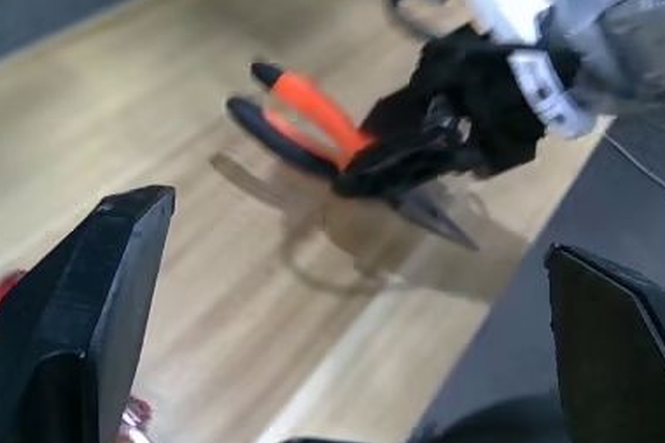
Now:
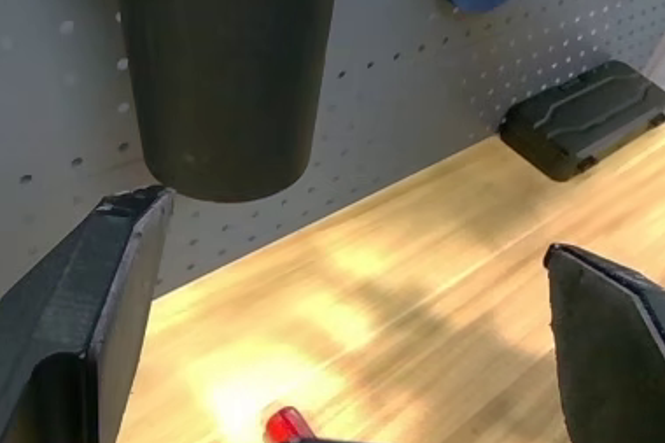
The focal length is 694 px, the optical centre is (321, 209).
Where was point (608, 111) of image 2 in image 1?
out of view
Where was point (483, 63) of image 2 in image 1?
out of view
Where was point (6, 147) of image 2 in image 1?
out of view
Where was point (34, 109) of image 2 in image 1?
out of view
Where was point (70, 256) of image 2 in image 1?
on the gripper
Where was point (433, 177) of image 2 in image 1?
out of view
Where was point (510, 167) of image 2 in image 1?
out of view
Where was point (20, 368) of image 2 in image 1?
on the gripper
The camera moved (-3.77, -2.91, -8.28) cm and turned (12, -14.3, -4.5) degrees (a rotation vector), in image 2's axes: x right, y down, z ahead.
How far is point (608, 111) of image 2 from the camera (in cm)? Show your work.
Match in image 1: out of view, so can't triangulate
Depth by eye ~ 63.9 cm
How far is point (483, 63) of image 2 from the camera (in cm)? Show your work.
Match in image 1: out of view, so can't triangulate
Depth by eye ~ 52.9 cm
